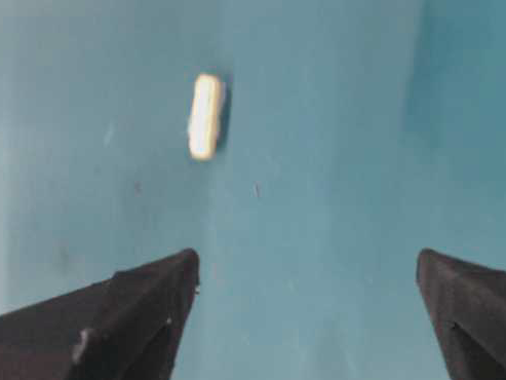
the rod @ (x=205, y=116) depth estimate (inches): 8.7
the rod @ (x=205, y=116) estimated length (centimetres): 2.8
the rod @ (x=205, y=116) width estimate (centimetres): 1.1
